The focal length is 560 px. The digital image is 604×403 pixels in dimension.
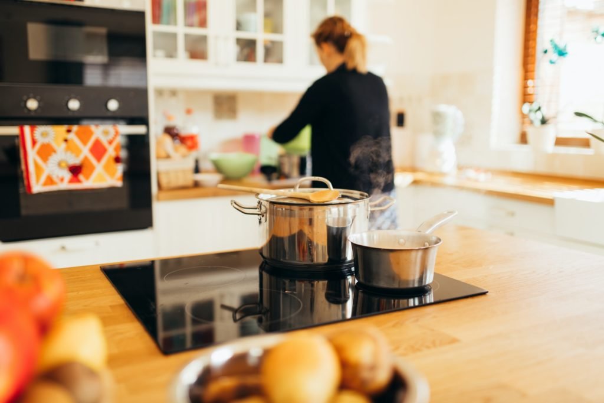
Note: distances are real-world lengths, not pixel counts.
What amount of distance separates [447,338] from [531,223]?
1.84 metres

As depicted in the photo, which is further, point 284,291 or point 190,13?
point 190,13

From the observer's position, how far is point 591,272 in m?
1.16

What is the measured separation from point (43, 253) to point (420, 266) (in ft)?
5.84

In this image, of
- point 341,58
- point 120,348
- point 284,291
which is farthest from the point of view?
point 341,58

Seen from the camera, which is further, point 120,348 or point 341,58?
point 341,58

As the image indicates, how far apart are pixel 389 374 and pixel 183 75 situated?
239 cm

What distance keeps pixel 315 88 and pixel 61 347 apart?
1855 mm

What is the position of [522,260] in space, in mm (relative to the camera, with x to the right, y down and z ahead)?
(488, 130, 1250)

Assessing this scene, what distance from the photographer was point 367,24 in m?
3.49

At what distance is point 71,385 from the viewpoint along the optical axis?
45cm

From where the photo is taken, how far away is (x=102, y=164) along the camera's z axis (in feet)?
7.47

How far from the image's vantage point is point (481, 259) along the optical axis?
1.26 m

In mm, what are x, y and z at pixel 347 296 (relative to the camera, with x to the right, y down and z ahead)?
(77, 160, 951)

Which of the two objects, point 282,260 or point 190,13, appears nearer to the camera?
point 282,260

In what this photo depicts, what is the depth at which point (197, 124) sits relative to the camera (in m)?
3.11

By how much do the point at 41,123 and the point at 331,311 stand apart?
1746 mm

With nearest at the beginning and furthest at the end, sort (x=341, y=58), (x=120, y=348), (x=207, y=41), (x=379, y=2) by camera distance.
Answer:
(x=120, y=348)
(x=341, y=58)
(x=207, y=41)
(x=379, y=2)

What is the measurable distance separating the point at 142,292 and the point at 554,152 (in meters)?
2.57

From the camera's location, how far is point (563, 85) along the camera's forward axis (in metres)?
3.01

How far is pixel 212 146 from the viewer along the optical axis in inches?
124

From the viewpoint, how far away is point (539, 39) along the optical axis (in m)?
3.15

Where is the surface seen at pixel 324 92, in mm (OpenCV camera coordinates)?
(89, -426, 2209)
